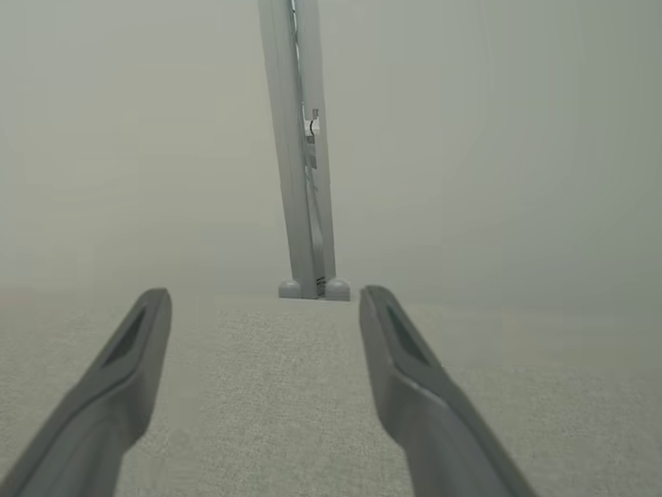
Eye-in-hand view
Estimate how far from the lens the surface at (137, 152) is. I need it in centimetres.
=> 70.3 centimetres.
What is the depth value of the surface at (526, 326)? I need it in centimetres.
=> 37.9 centimetres.
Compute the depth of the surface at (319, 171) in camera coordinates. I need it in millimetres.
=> 669 millimetres.
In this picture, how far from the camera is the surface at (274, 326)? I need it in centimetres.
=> 38.5 centimetres.
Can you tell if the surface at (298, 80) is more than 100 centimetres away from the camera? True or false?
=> False.
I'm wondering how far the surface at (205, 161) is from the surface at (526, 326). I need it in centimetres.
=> 49.3 centimetres.
